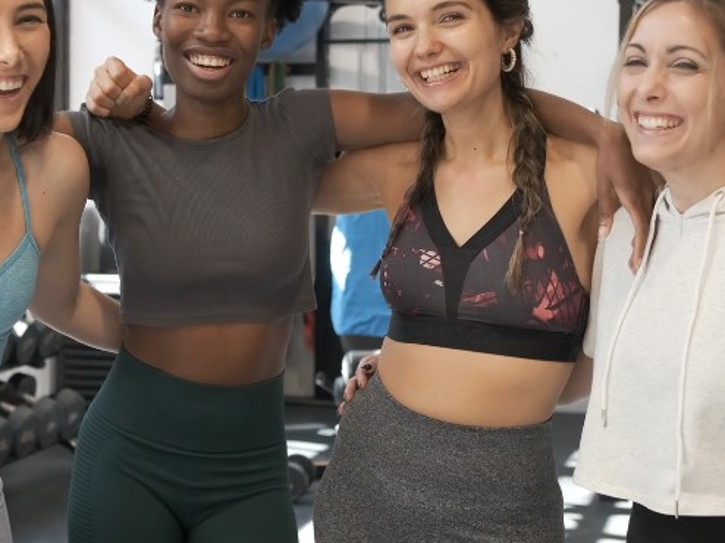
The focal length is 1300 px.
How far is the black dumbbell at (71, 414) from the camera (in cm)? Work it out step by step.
Opposite edges: (78, 391), (61, 443)
True size ≈ 20.9 cm
Size in pixels = √((78 - 61)² + (443 - 391)²) = 55 px
Distance = focal length × true size / size in pixels = 1300 × 20.9 / 55 = 494.0 cm
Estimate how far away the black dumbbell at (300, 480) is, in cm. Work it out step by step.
Opposite edges: (296, 454), (299, 501)
True size ≈ 18.1 cm
Size in pixels = √((299 - 296)² + (501 - 454)²) = 47 px
Distance = focal length × true size / size in pixels = 1300 × 18.1 / 47 = 500.6 cm
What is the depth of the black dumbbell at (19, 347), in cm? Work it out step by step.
Opposite edges: (21, 321), (21, 366)
True size ≈ 16.7 cm
Size in pixels = 366 - 321 = 45 px
Distance = focal length × true size / size in pixels = 1300 × 16.7 / 45 = 482.4 cm
